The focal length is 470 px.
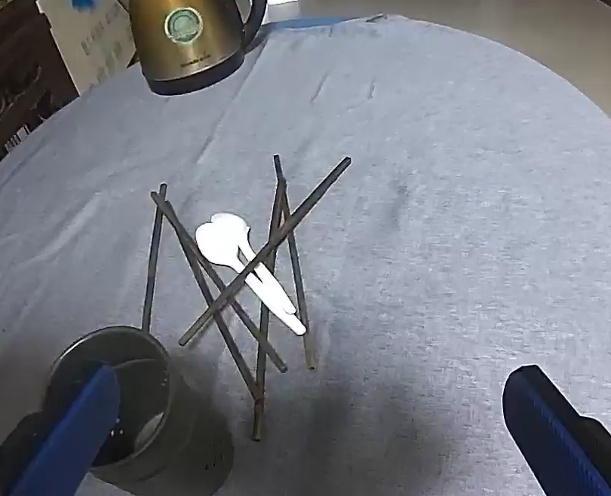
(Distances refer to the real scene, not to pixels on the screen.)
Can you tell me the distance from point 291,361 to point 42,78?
871 mm

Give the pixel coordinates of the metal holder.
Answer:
[149, 422]

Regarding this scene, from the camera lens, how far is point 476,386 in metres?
0.278

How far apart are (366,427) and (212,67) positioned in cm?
52.9

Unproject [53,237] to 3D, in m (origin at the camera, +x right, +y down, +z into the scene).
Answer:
(-0.277, -0.010, 0.457)

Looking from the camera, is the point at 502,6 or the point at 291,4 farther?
the point at 291,4

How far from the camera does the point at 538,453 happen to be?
8.2cm

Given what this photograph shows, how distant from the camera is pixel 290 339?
0.329m

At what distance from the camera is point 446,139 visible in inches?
17.75

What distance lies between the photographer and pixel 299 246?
0.388 meters

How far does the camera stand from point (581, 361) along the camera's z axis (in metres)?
0.270

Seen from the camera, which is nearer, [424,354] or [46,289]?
[424,354]

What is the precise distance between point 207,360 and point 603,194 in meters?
0.373

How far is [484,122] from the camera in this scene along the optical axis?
46.2 cm

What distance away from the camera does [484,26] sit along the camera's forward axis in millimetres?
2023

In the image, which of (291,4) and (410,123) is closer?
(410,123)

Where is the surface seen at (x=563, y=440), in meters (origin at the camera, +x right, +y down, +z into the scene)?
(0.049, 0.037, 0.073)

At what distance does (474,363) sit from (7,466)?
0.927 feet
